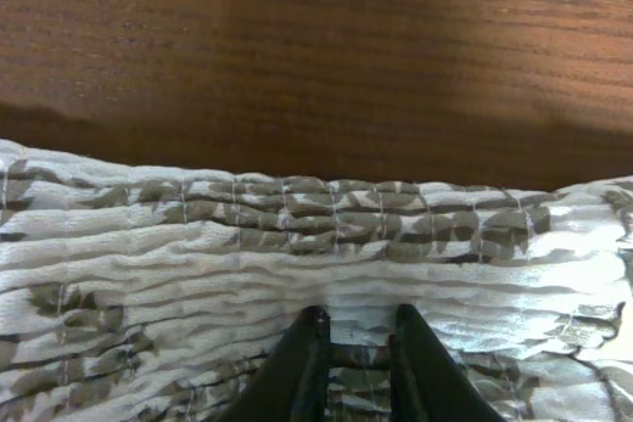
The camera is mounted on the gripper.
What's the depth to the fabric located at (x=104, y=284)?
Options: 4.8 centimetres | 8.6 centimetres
8.6 centimetres
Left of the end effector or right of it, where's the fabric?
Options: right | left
left
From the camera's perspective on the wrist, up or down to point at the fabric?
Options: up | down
up
